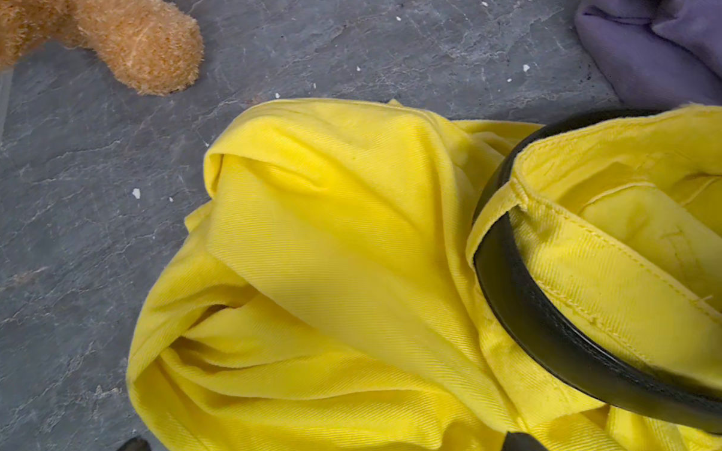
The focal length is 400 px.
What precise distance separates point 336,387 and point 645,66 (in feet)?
0.965

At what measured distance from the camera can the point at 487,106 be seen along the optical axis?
0.323 metres

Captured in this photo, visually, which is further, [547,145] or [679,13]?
[679,13]

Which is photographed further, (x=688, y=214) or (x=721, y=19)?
(x=721, y=19)

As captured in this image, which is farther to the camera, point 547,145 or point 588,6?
point 588,6

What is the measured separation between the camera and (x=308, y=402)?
0.659 feet

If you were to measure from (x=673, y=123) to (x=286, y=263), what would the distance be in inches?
7.94

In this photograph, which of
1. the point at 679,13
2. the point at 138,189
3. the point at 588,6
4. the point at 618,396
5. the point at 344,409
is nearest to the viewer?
the point at 618,396

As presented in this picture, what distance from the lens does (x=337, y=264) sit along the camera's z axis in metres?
0.211

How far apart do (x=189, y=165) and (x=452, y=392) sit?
268mm

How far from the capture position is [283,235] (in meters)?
0.213

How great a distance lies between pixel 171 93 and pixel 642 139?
1.173 ft

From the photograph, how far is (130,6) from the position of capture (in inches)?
11.66

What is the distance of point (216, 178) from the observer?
0.239m

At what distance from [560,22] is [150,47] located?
32.2 cm

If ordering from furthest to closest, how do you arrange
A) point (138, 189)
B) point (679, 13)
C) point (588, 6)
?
point (138, 189) → point (588, 6) → point (679, 13)

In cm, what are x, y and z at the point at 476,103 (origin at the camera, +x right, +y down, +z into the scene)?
(8.8, -8.8, 32.5)

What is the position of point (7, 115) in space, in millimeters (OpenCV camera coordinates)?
(-359, -104, 381)

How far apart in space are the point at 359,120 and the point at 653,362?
0.570 ft

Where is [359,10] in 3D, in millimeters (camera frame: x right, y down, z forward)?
(-3, -181, 369)

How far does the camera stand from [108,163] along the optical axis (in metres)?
0.345

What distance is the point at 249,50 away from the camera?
1.209 ft

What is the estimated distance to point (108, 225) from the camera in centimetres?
32.5
